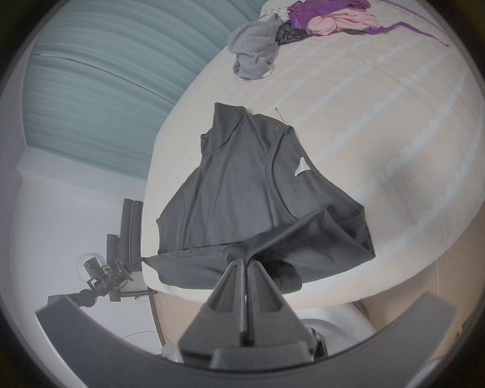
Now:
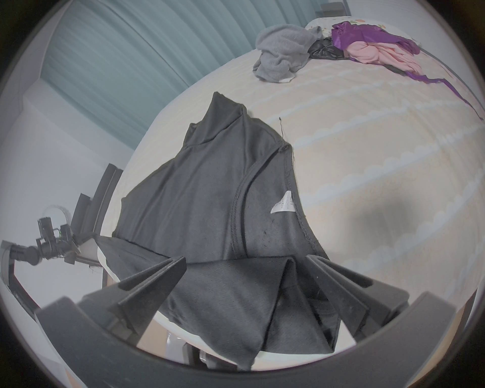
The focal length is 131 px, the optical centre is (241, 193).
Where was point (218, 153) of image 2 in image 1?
[238, 150]
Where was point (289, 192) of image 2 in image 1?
[302, 158]
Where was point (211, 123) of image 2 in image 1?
[222, 129]
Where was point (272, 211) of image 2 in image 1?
[295, 175]
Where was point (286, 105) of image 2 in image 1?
[276, 96]
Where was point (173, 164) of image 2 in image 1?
[200, 172]
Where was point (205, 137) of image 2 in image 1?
[221, 142]
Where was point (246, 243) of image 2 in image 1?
[285, 203]
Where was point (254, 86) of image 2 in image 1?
[242, 86]
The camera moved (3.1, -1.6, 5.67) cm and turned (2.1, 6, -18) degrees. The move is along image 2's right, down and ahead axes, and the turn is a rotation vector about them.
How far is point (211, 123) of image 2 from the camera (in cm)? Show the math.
Match in image 1: (222, 129)
Lens distortion: too large to triangulate
Estimated depth ≈ 23.5 cm
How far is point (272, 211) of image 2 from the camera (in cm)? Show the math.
Match in image 1: (295, 175)
Lens distortion: small
Corrected for the turn = (295, 175) rotated by (-2.1, -6, 18) degrees = (282, 195)
Shift in y = 195 - 211 = -16 px
Pixels from centre = 195 - 193 = 2 px
Depth = (focal length * move down - pixels from centre * move ahead) / shift = (131 * (-1.6) - 2 * 5.67) / (-16) = (-209.6 - 11.34) / (-16) = -220.94 / (-16) = 13.8 cm
